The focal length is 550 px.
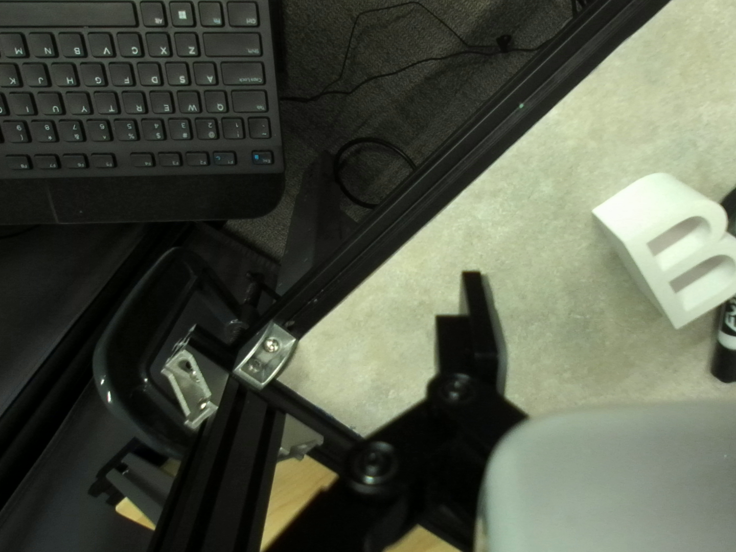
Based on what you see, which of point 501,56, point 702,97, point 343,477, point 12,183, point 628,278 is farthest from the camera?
point 501,56

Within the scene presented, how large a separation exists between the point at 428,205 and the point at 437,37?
85.3 centimetres

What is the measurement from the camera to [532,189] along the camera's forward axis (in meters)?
0.28

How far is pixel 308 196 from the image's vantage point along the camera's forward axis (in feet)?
3.25

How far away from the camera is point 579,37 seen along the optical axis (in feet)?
0.80

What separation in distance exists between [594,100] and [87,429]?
0.67 meters

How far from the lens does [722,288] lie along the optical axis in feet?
0.86

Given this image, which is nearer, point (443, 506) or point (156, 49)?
point (443, 506)

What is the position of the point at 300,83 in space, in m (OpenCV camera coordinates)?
(-0.128, -0.372, 1.070)

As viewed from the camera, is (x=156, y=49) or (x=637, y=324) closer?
(x=637, y=324)

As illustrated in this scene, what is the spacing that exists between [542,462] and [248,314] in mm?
384

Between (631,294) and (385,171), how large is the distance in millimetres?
871

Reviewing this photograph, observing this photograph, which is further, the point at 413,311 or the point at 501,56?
the point at 501,56

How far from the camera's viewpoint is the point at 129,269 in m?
0.90

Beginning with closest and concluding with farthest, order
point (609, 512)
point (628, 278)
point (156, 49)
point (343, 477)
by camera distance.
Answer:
point (609, 512)
point (343, 477)
point (628, 278)
point (156, 49)

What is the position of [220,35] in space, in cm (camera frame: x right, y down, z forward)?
(-10.3, -16.8, 39.2)

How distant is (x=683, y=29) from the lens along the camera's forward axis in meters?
0.24

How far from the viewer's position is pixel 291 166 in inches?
45.19

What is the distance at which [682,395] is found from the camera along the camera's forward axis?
0.34m

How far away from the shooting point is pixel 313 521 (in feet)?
0.30

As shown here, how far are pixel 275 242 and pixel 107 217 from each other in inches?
30.18

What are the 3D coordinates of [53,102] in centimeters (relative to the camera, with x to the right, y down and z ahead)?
(-22.4, -12.4, 41.0)

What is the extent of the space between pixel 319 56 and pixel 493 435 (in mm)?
1058
